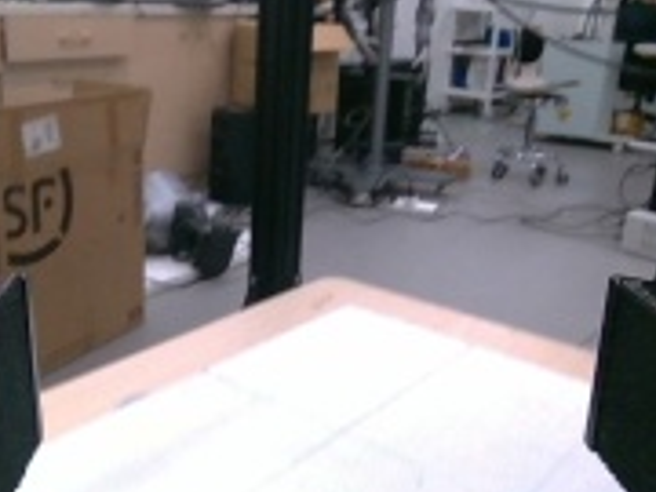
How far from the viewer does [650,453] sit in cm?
9.6

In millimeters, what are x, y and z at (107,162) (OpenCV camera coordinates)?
(-552, -209, 1935)

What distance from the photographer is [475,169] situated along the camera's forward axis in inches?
173.35

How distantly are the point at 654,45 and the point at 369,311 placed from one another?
16.204 feet

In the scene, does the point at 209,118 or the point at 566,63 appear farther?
the point at 566,63

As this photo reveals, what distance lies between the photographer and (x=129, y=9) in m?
3.117

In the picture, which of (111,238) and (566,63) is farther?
(566,63)

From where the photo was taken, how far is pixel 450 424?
1.820 feet

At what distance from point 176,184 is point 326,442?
2390 mm

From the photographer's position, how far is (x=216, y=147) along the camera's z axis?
3421mm

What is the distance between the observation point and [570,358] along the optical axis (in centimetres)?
70.4

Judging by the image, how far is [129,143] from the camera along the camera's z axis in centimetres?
199.6

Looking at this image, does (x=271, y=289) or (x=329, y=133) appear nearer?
(x=271, y=289)

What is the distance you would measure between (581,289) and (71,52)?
201.1 cm

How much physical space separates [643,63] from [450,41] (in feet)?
4.031

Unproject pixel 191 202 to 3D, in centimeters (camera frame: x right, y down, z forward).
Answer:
(-47.6, -14.9, 270.1)

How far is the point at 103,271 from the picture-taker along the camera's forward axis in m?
1.996

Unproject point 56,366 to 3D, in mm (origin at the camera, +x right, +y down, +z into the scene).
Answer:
(-680, 300, 1904)

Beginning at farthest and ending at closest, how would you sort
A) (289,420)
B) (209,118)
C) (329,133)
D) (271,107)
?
(329,133)
(209,118)
(271,107)
(289,420)

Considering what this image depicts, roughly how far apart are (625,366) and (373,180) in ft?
12.125

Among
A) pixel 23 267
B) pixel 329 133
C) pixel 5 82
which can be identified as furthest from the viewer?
pixel 329 133

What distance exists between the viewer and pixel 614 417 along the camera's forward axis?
0.105 m

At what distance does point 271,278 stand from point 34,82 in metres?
1.708
